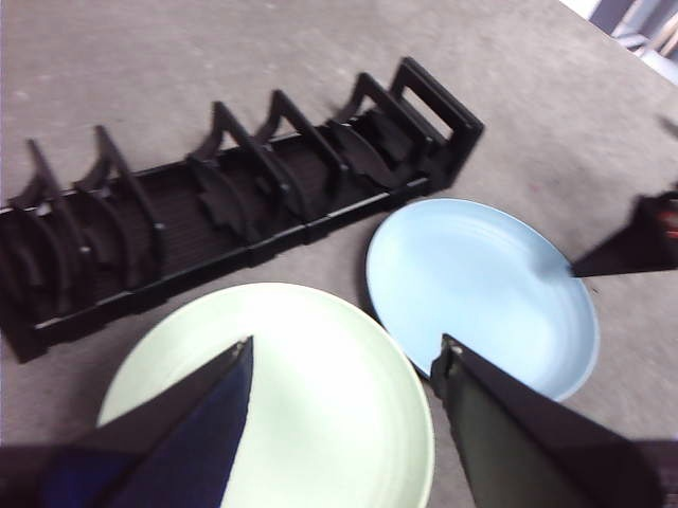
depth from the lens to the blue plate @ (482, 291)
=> 42.6 cm
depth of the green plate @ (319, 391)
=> 33.6 cm
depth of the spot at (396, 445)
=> 31.6 cm
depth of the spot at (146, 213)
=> 30.5 cm
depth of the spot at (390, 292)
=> 40.1 cm
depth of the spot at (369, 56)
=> 61.3 cm
